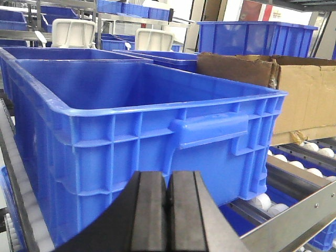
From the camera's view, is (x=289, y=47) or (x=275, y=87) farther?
(x=289, y=47)

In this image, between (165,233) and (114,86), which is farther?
(114,86)

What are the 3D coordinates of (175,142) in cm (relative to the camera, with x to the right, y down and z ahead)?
(1.3, 2.9, 26.6)

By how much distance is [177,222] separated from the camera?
7.8 cm

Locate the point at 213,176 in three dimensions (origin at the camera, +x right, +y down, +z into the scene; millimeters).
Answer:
(65, 79, 336)

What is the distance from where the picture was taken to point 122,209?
0.08 metres

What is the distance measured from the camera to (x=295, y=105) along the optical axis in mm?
586

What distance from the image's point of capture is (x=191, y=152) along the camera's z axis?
0.972ft

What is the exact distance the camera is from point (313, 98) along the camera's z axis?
0.61 meters

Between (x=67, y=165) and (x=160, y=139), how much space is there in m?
0.09

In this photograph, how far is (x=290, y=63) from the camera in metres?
0.85

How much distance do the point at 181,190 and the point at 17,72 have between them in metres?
0.39

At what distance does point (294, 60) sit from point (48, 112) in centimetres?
80.9

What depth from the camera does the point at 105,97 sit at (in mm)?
637

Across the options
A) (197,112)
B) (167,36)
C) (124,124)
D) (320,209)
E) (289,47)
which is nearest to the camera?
(124,124)

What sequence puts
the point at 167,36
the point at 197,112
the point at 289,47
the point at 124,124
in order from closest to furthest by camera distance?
the point at 124,124 → the point at 197,112 → the point at 289,47 → the point at 167,36

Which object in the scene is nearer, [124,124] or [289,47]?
[124,124]

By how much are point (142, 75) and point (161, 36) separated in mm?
2176

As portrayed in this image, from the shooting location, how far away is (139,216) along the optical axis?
8.1cm

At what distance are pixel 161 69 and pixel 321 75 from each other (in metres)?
0.37

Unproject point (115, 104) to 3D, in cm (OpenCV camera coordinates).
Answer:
(-11.8, -2.5, 66.0)

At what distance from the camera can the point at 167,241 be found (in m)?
0.07

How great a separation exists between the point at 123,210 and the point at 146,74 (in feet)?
1.94
